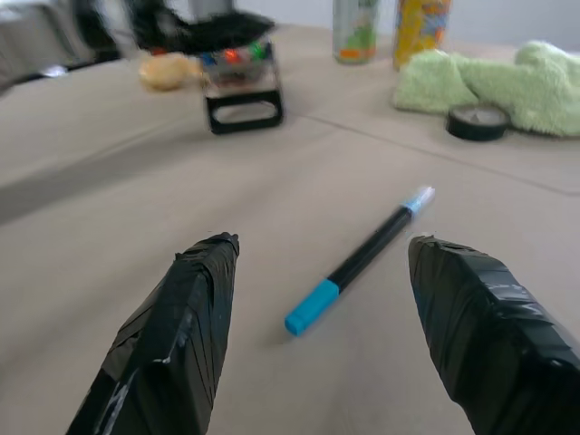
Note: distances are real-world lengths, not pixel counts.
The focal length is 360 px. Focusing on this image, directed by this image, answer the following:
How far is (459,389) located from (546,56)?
331mm

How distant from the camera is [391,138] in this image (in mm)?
309

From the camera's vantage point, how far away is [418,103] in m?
0.336

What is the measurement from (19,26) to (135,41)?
0.075 m

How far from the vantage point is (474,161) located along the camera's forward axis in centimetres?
26.8

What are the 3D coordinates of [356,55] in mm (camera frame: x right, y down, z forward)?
(95, -215, 474)

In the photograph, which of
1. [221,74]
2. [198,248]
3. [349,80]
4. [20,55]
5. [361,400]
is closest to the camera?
[198,248]

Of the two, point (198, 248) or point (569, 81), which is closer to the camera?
point (198, 248)

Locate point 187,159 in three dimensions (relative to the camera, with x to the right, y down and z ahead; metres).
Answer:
(-0.085, -0.051, 0.311)

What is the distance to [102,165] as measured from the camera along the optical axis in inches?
12.49

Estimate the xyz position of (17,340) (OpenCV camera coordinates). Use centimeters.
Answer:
(-13.4, 6.2, 17.6)

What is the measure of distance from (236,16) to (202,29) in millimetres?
31

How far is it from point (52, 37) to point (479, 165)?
0.323m

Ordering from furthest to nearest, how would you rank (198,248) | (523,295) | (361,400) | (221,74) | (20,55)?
(221,74), (20,55), (361,400), (198,248), (523,295)

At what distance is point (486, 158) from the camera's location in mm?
271

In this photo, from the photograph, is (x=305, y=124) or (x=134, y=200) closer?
(x=134, y=200)

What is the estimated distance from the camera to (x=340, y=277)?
184 mm

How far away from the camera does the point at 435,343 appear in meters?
0.082

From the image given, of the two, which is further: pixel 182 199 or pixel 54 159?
pixel 54 159

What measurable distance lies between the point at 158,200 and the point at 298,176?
10.6 centimetres

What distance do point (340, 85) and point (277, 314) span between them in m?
0.326

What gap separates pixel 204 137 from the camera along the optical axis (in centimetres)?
34.4

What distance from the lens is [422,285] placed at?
0.093 m
